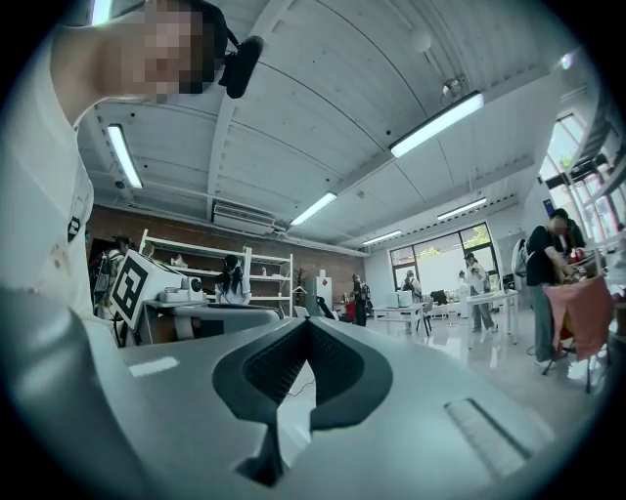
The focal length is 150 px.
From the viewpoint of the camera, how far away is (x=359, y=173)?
2059 millimetres

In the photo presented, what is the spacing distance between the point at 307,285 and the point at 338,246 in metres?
2.022

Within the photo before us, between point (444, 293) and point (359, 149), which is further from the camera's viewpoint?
point (444, 293)

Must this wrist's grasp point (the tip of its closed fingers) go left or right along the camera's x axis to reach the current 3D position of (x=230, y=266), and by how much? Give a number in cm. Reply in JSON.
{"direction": "left", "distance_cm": 97.7}

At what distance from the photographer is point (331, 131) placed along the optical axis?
4.980 feet

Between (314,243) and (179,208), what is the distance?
363.6 cm

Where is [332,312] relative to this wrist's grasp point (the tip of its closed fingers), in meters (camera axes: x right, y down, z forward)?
(0.496, 1.465, 3.040)

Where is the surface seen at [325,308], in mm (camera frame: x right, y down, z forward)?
(335, 1407, 3176)

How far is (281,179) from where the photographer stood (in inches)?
91.41

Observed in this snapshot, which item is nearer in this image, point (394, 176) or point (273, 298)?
point (394, 176)

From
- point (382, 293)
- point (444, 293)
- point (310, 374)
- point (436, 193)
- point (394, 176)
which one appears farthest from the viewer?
point (382, 293)

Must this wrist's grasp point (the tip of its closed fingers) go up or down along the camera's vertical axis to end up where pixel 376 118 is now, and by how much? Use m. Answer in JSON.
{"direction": "up", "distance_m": 1.501}

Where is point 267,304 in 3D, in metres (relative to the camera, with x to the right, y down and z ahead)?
(-1.048, 1.442, 3.430)

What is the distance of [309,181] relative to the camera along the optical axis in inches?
93.73

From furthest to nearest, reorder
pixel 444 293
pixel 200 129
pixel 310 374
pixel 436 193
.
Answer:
pixel 444 293, pixel 436 193, pixel 310 374, pixel 200 129

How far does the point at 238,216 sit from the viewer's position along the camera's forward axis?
2858mm

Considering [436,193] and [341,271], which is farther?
[341,271]

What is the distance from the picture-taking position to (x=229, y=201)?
250.7 centimetres

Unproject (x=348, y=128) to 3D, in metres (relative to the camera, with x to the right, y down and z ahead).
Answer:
(0.455, -1.392, 1.464)

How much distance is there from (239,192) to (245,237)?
4.247 ft

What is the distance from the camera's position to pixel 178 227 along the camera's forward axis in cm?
267.3

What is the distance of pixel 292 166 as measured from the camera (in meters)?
2.060

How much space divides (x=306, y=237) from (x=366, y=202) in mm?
2421

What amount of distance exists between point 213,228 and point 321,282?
297.9 cm

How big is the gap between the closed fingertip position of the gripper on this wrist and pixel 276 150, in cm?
218.2

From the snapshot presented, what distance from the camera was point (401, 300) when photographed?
7.081 feet

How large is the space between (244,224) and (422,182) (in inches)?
145.46
